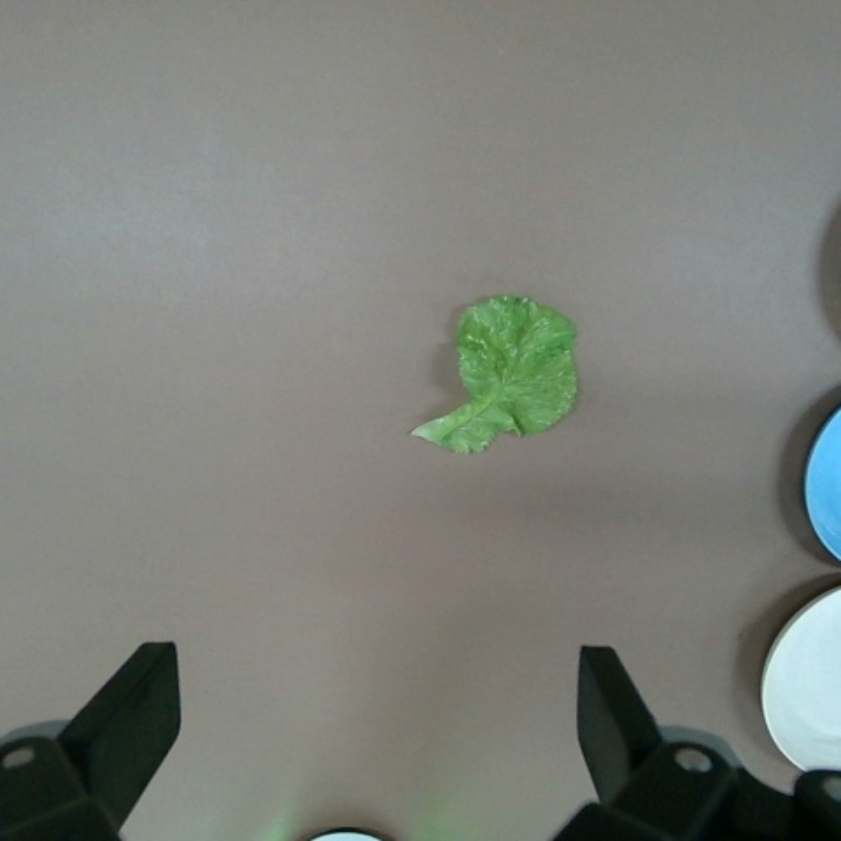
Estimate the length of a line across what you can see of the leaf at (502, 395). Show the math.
Actual span ≈ 14.3 cm
Endpoints: (479, 451), (541, 306)
Apparent span = sqrt((541 - 479)^2 + (451 - 306)^2) = 158 px
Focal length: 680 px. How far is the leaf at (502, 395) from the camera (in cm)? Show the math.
Distance from the camera = focal length * actual span / apparent span = 680 * 14.3 / 158 = 61.5 cm
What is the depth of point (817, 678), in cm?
68.9
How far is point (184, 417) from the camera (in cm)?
62.5
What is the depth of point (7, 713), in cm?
67.7
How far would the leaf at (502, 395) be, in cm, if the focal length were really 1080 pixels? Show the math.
Distance from the camera = focal length * actual span / apparent span = 1080 * 14.3 / 158 = 97.7 cm
